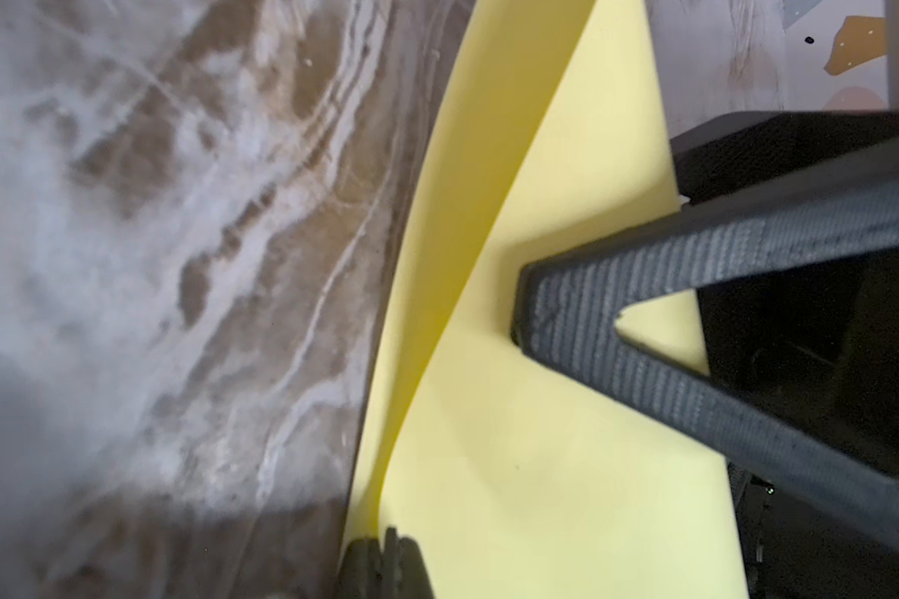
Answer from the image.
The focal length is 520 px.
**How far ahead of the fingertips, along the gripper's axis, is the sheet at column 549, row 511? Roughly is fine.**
Something like 0.01 m.

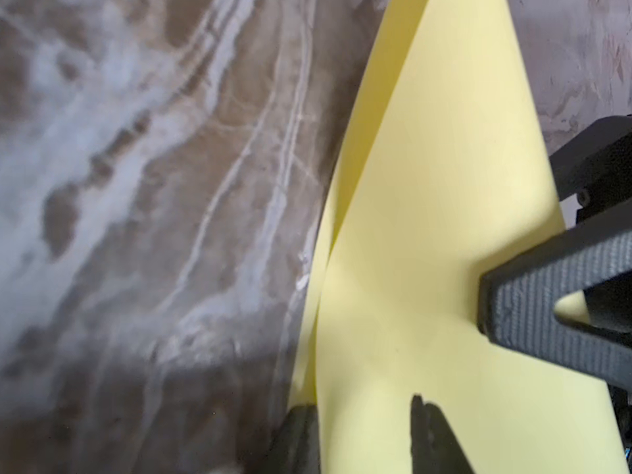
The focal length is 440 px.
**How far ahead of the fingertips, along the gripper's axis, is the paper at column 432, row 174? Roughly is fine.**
Something like 0.03 m.

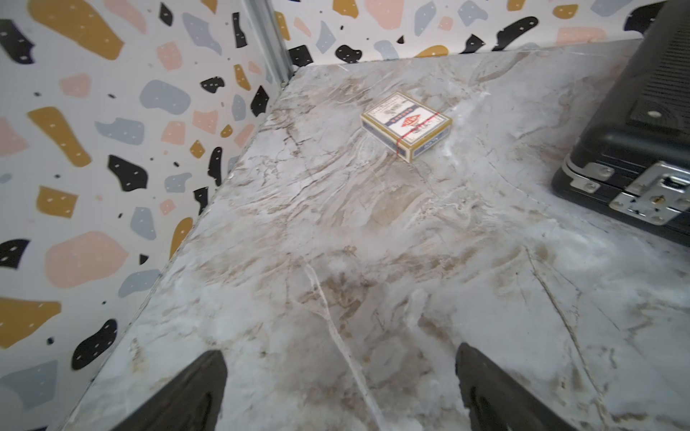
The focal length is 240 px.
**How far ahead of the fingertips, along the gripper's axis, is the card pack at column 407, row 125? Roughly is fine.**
Something like 0.22 m.

